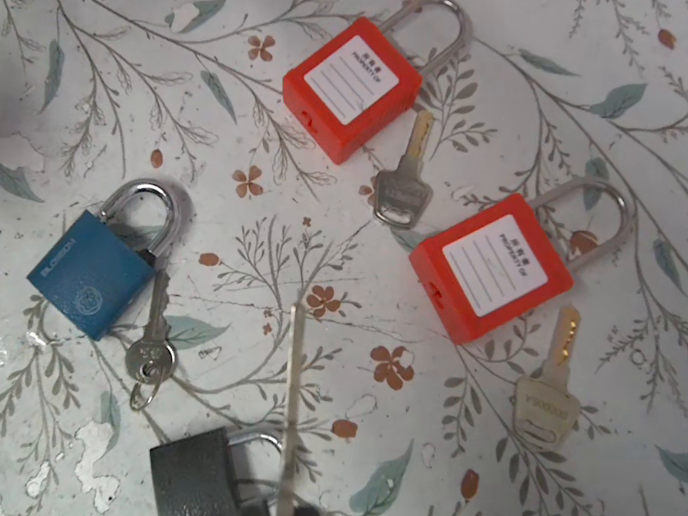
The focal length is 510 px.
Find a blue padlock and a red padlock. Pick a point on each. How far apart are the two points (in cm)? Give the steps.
Blue padlock: at (87, 274), depth: about 19.7 cm
Red padlock: at (355, 85), depth: about 20.9 cm
Gap across the image: about 12.8 cm
Depth gap = 20.9 - 19.7 = 1.2 cm
Total distance = sqrt(gap across the image^2 + depth gap^2) = sqrt(12.8^2 + 1.2^2) = 12.9 cm
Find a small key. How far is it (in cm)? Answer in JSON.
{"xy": [400, 193], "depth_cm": 21.6}
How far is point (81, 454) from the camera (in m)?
0.195
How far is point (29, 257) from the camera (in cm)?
21.5
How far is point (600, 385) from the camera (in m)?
0.197
